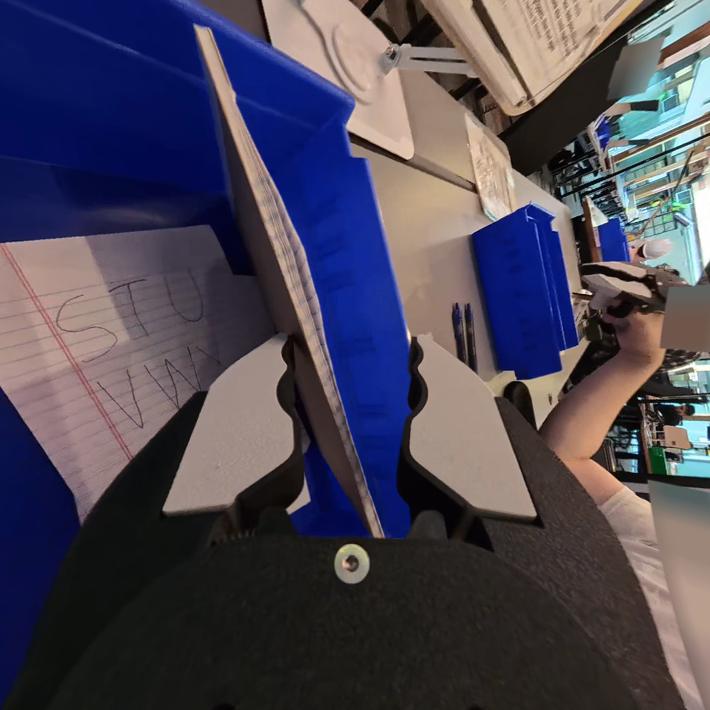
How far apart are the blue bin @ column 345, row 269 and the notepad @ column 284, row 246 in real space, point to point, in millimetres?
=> 88
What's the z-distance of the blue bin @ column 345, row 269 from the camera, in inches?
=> 7.8
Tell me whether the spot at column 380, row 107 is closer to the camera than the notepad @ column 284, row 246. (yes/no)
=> no
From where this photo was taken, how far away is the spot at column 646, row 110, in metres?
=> 3.250
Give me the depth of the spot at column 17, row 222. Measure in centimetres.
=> 14.0
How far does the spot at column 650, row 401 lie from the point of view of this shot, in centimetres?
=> 170.4
